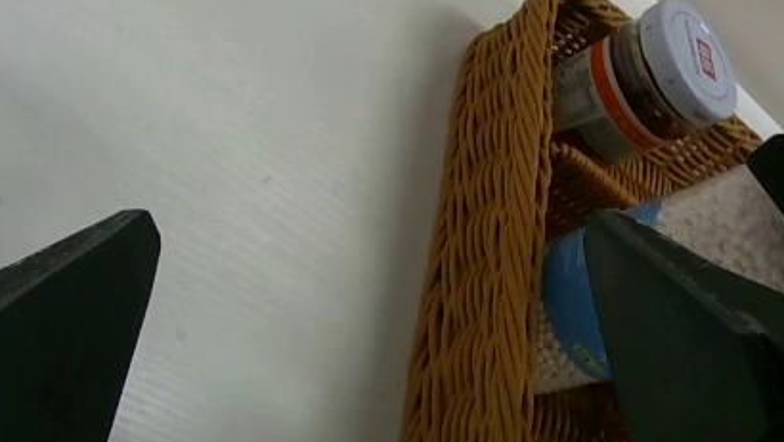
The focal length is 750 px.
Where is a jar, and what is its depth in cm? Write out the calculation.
Position in the image: (658, 81)
Opposite edges: (615, 32), (662, 145)
Size in the image = √((662 − 615)² + (145 − 32)²) = 122 px
Actual size ≈ 5.6 cm
Distance = focal length × actual size / size in the image = 750 × 5.6 / 122 = 34.4 cm
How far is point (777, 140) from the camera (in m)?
0.200
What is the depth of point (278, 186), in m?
0.284
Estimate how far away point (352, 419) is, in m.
0.262
